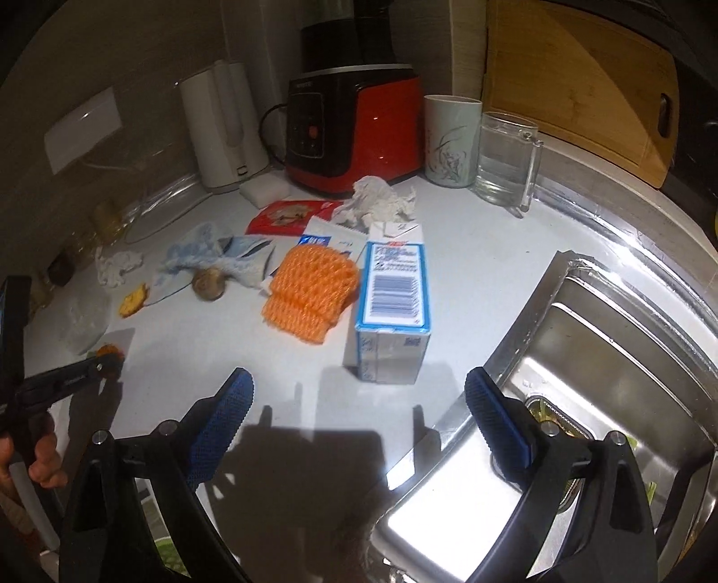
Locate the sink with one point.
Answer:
[606, 359]

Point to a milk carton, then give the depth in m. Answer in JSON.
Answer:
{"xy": [393, 305], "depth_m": 0.152}

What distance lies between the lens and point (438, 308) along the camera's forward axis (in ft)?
0.755

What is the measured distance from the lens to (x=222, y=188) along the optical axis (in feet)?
1.498

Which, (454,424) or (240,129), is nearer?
(454,424)

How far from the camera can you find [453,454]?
15.0 centimetres

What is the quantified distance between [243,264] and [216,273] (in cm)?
3.1

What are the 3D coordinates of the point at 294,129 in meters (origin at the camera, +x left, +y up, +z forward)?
(0.099, 0.254, 0.364)

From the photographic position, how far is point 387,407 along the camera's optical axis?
6.95 inches

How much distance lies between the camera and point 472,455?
5.82 inches

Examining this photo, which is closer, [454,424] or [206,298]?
[454,424]

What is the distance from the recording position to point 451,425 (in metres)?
0.162

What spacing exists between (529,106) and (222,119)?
549 millimetres

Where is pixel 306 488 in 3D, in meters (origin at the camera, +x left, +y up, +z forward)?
(0.032, -0.122, 0.141)

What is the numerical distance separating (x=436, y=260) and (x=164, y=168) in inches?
24.47

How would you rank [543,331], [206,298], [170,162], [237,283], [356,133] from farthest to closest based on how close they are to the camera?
[170,162] → [356,133] → [237,283] → [206,298] → [543,331]

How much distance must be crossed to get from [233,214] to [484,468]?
44.9 cm

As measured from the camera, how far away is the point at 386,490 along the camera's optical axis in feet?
0.449

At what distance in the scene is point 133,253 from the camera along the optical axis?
0.341 metres
